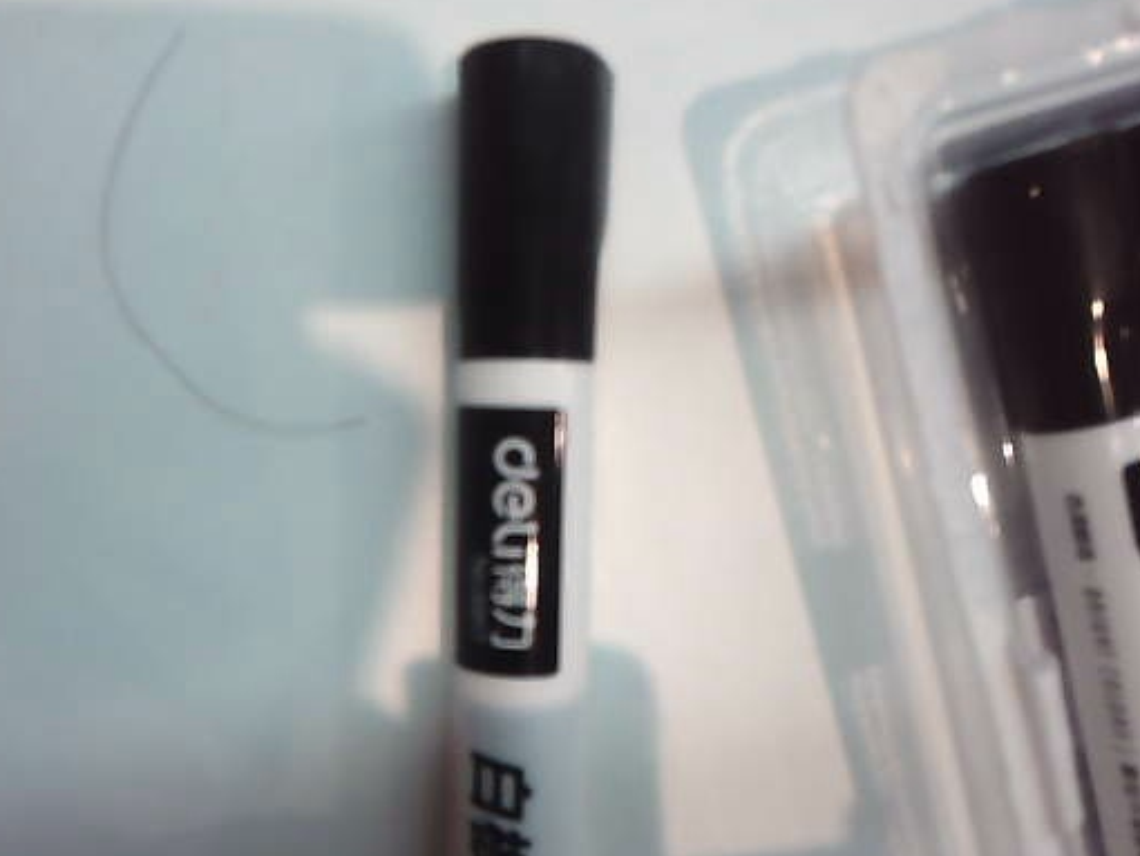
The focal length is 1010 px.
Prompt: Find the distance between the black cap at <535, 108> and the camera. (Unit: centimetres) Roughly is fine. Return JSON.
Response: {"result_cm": 10}

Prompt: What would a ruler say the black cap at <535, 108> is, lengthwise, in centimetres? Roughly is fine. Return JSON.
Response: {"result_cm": 3}

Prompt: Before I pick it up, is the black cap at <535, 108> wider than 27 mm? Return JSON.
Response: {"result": false}

